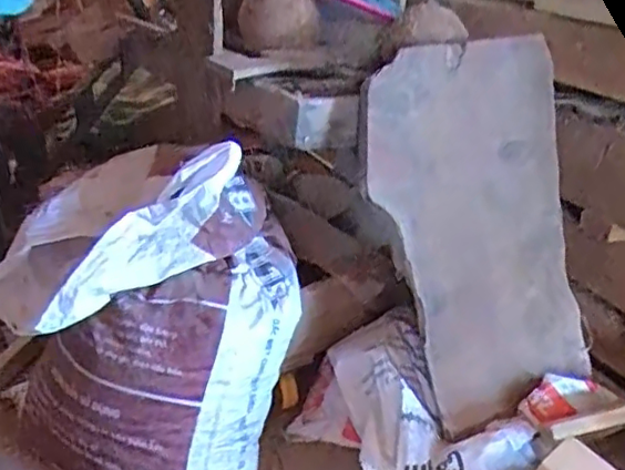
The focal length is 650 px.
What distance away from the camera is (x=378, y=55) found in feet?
3.206

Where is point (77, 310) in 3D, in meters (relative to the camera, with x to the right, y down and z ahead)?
(-0.282, 0.091, 0.778)

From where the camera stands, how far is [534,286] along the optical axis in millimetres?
900

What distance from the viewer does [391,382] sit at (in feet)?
3.048

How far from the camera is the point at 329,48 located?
0.970m

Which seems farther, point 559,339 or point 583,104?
point 583,104

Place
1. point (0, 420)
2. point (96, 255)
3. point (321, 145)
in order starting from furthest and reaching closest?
point (0, 420), point (321, 145), point (96, 255)

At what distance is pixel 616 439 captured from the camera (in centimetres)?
88.9

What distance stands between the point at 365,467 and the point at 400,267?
274 millimetres

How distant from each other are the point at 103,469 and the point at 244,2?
2.344 feet

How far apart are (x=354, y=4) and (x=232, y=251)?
0.408m

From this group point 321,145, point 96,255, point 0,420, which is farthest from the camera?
point 0,420

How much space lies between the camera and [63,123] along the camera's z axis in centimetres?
168.1

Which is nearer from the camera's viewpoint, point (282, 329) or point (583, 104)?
point (282, 329)

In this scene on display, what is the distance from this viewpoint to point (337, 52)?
38.18 inches

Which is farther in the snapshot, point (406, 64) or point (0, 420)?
point (0, 420)

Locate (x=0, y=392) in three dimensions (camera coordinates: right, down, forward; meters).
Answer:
(-0.478, 0.242, 0.994)

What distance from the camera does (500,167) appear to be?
89.1 cm

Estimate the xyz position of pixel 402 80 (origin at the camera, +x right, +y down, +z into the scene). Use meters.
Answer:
(0.116, -0.199, 0.836)

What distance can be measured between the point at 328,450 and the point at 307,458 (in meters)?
0.034

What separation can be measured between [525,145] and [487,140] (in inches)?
2.24

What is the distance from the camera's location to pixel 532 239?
2.963 feet

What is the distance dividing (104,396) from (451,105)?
58.9cm
